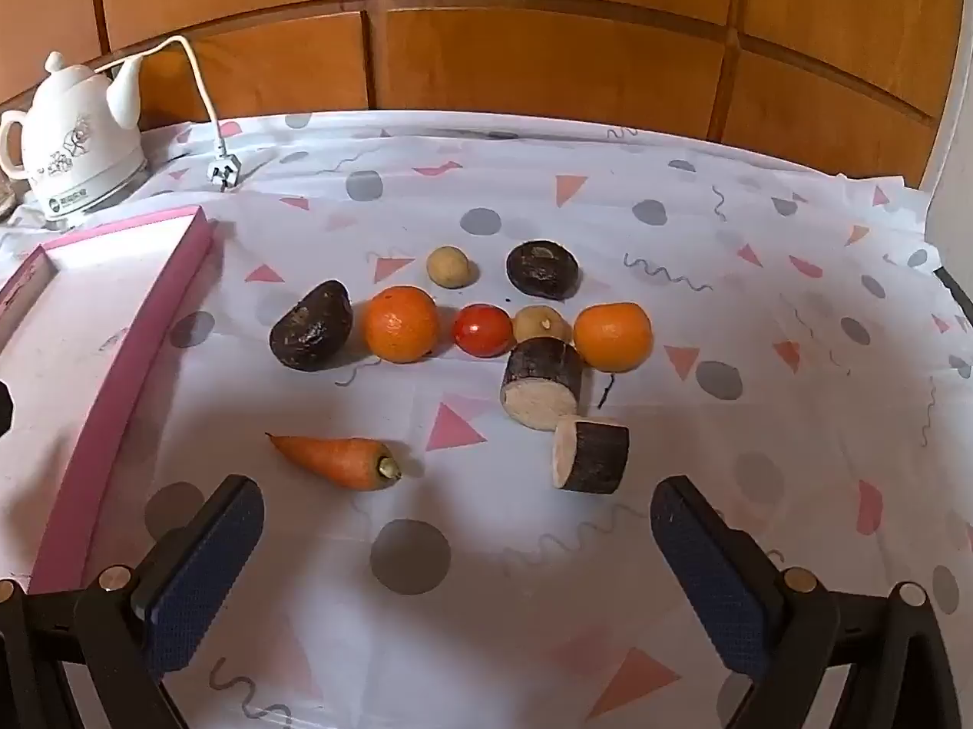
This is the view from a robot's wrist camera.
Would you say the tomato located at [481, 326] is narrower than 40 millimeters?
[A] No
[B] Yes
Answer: [B] Yes
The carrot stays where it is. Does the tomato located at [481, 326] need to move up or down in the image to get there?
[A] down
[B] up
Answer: [A] down
